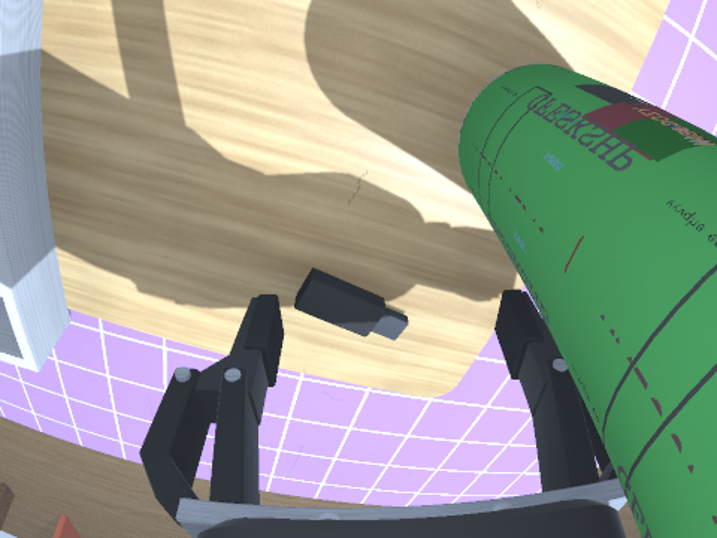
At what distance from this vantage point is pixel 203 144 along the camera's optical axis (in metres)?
0.128

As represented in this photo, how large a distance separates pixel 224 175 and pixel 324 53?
1.96 inches

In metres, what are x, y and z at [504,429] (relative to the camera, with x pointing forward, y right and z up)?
(0.221, 0.080, -0.088)

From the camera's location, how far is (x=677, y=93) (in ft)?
0.397

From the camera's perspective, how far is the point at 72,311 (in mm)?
168

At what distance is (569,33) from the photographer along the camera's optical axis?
0.110 m

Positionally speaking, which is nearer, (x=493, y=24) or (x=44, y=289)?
(x=493, y=24)

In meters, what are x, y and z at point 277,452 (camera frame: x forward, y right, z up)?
(0.225, -0.045, -0.101)

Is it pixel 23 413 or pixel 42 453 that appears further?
pixel 42 453

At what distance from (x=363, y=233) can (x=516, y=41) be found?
0.261ft

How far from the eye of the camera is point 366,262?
0.154 m

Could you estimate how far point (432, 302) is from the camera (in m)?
0.165

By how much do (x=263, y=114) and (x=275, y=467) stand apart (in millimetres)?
196

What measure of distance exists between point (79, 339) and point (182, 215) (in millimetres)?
95

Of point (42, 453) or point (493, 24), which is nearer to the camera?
point (493, 24)

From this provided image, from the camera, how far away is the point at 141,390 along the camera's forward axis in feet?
0.644

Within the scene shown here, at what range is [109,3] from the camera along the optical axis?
0.329 feet
